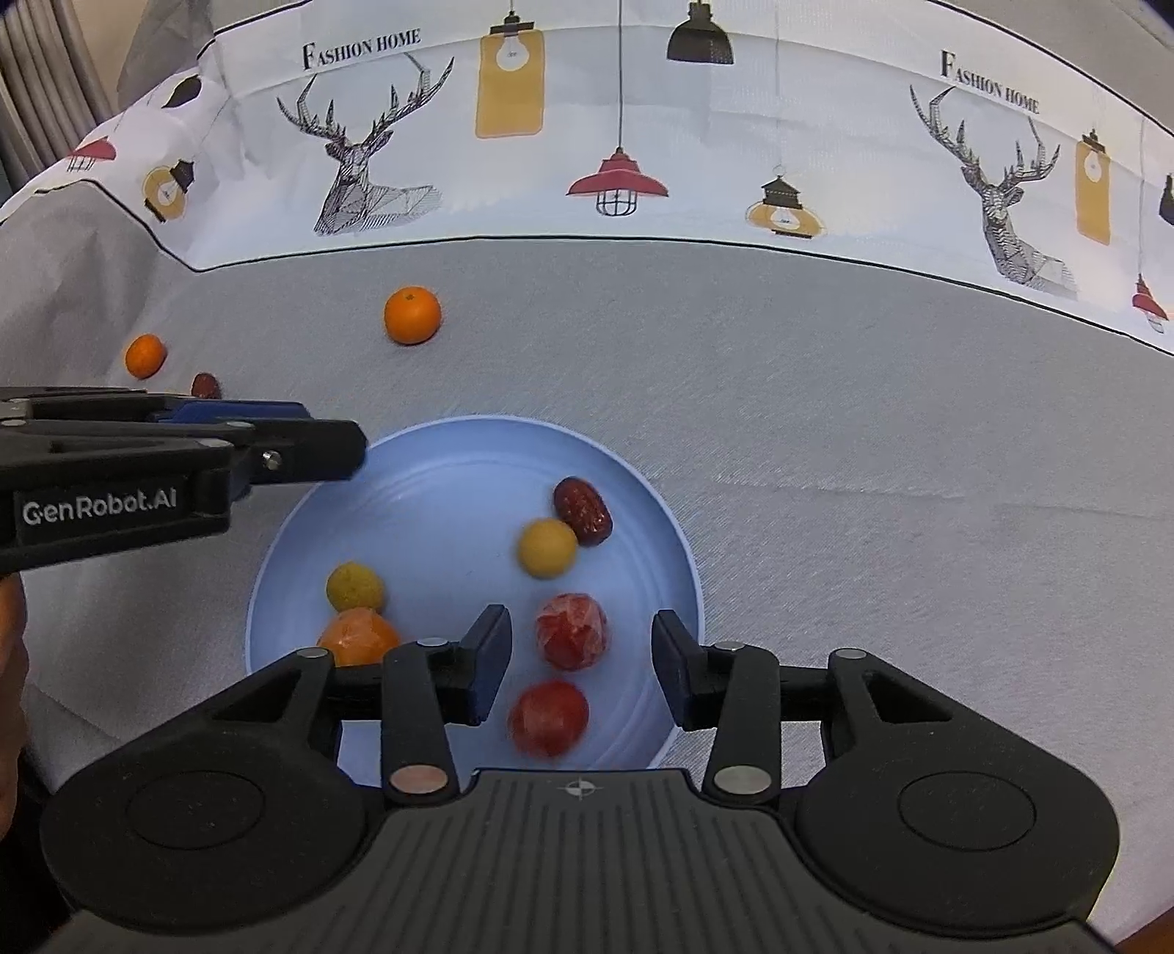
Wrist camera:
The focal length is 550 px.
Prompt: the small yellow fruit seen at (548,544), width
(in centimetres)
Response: Something like 2.5cm.

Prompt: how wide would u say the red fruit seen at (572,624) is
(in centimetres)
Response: Best guess: 2.8cm.

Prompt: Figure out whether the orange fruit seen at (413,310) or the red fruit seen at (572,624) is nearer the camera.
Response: The red fruit is closer to the camera.

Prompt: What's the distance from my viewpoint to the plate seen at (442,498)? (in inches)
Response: The plate seen at (442,498) sits about 10.4in away.

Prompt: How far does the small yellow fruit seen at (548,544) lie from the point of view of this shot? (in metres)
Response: 0.232m from the camera.

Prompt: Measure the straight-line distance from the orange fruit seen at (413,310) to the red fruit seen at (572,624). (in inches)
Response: The distance is about 8.9in.

